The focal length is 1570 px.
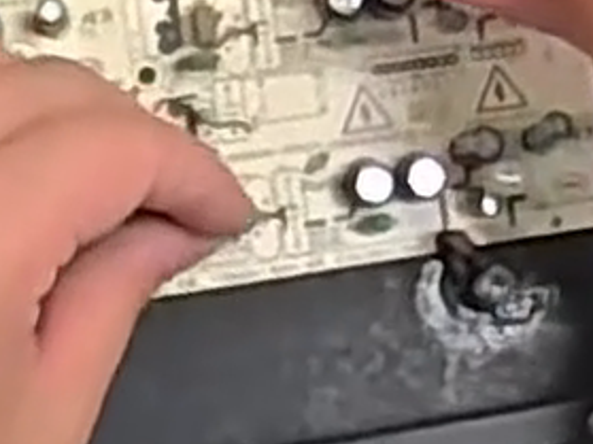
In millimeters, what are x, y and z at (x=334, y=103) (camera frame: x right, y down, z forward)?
(9, -27, 355)

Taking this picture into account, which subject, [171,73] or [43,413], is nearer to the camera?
[43,413]

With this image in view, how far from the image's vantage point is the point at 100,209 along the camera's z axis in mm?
283

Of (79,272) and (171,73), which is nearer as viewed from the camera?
(79,272)

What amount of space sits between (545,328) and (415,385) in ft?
0.11

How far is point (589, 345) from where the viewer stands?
0.36 meters

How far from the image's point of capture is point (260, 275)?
0.35m

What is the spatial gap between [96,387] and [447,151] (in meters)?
0.10

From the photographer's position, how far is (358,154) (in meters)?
0.35

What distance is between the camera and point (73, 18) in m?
0.35

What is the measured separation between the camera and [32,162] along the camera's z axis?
27.4 cm

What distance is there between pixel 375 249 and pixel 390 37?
0.05m

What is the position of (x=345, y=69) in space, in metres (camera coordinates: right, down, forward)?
(0.011, -0.035, 0.355)

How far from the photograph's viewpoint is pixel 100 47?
34.9cm

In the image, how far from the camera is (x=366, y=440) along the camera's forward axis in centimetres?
35.2

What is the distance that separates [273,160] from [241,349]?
43 mm

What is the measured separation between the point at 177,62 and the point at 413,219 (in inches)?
2.51

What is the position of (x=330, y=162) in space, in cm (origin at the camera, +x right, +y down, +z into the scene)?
(0.8, -1.3, 35.4)

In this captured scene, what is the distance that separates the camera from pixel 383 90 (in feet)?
1.17
